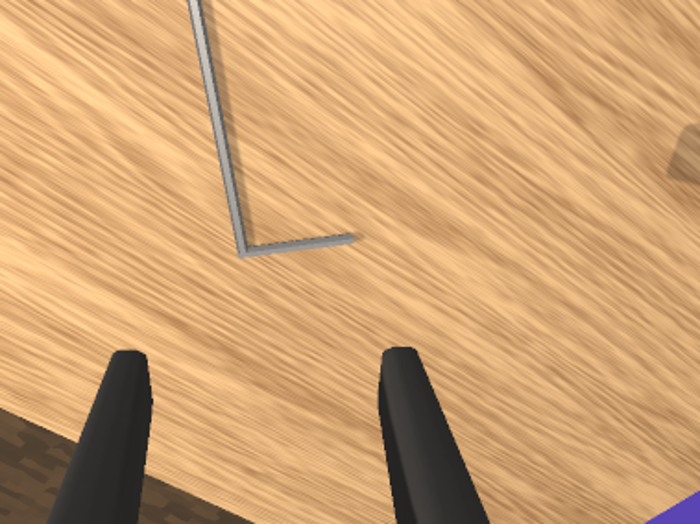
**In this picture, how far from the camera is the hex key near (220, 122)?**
About 17.6 centimeters from the camera.

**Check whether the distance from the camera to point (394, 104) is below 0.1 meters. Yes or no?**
no

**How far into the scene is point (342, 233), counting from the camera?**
Somewhere near 20.3 centimeters.

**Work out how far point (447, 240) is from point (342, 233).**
Looks like 2.8 centimeters.

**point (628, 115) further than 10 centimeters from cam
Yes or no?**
yes

